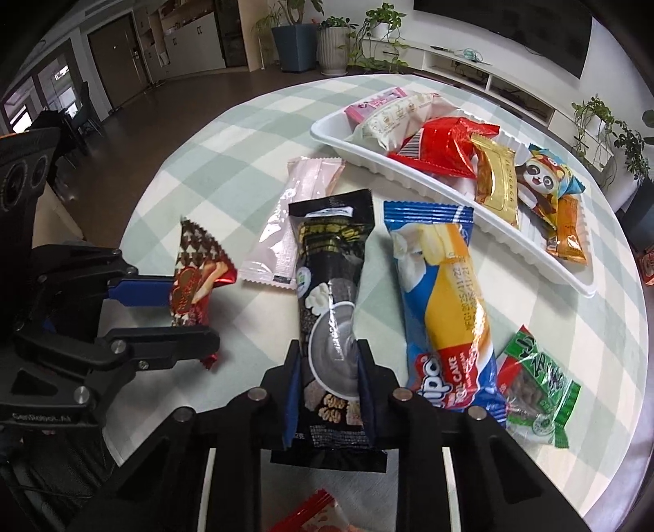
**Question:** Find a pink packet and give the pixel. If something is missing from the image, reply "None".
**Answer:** (279, 226)

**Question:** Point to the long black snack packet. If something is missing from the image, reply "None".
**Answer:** (331, 266)

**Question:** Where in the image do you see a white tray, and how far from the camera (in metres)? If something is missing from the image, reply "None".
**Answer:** (448, 192), 0.14 m

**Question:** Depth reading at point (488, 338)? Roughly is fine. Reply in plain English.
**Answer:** Looks like 0.09 m.

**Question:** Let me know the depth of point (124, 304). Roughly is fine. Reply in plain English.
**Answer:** Its depth is about 0.11 m.

